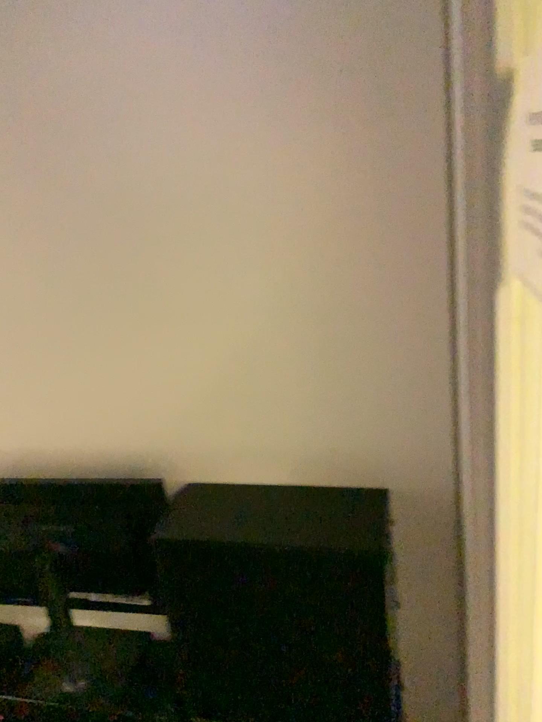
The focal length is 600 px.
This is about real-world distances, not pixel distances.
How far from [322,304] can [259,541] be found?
1.53ft

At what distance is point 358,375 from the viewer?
120cm

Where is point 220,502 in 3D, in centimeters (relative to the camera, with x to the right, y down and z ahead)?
(-10, 31, 124)

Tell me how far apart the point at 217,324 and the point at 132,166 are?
1.14 feet

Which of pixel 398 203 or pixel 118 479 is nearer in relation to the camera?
pixel 398 203

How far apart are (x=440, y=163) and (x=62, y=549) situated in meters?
1.15

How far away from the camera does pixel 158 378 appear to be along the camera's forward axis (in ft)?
4.27

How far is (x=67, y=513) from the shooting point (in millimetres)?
1368

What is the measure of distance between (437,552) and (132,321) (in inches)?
32.1

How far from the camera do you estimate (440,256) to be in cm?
109

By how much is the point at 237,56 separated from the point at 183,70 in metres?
0.10

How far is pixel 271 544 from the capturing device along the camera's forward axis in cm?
113

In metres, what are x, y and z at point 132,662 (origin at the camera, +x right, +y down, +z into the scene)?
(-0.34, 0.76, 1.48)

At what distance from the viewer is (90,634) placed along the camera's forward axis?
5.06ft

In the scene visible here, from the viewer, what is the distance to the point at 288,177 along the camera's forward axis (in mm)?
1098

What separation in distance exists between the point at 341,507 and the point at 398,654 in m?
0.46

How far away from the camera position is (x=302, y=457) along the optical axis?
1.28 metres

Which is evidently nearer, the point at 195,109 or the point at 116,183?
the point at 195,109

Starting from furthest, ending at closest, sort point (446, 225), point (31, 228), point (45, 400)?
point (45, 400) > point (31, 228) > point (446, 225)

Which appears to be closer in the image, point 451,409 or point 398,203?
point 398,203

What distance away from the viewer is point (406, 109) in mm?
1015

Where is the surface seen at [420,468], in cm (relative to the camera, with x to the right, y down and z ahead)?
(31, 24, 123)

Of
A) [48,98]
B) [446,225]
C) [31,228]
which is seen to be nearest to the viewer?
[446,225]
